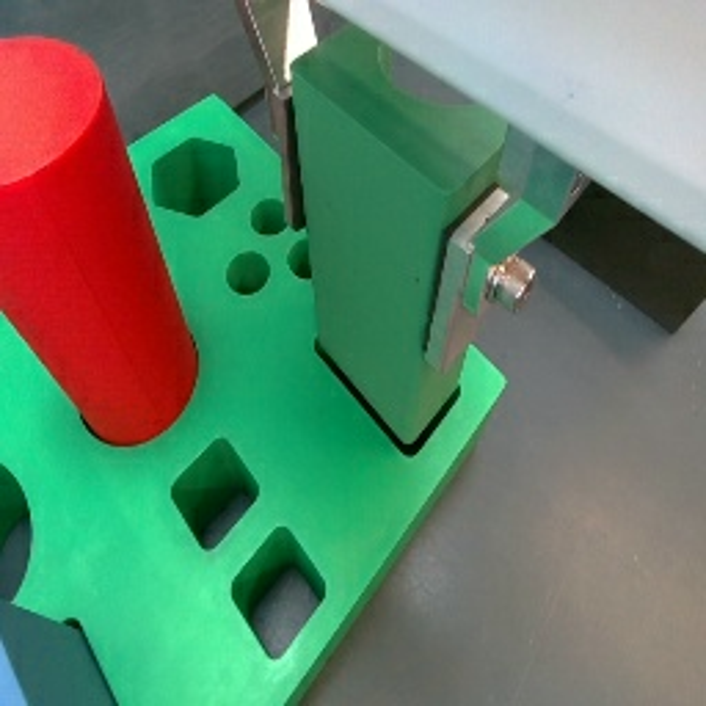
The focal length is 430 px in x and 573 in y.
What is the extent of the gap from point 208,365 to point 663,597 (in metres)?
0.231

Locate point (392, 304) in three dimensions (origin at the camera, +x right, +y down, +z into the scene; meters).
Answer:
(0.015, -0.012, 0.139)

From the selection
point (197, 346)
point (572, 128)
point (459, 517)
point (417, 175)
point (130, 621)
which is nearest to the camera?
point (572, 128)

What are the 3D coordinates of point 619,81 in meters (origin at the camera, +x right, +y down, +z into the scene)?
(0.037, -0.028, 0.058)

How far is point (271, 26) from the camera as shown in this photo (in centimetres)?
12.7

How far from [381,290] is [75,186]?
8.8 cm

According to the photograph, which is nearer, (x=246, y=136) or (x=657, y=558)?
(x=657, y=558)

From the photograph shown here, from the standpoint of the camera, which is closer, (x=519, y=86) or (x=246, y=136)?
(x=519, y=86)

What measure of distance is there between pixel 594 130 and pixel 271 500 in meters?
0.143

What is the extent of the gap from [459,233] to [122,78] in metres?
0.294

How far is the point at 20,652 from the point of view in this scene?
108 mm

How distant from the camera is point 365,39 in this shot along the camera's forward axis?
0.128 meters

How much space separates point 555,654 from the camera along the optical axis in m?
0.194

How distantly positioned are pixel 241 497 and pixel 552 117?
7.50 inches

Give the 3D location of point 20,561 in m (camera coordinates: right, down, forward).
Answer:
(-0.155, 0.074, 0.205)

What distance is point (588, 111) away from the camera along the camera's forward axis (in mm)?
61

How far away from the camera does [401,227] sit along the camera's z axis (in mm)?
118

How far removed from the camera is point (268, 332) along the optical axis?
0.204 metres

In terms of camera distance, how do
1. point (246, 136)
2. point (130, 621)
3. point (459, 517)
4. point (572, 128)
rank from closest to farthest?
point (572, 128) < point (130, 621) < point (459, 517) < point (246, 136)

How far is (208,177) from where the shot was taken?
0.915 feet

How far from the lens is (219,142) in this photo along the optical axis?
26.2cm

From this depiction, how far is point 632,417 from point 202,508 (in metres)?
0.238

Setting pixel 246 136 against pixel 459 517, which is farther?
pixel 246 136
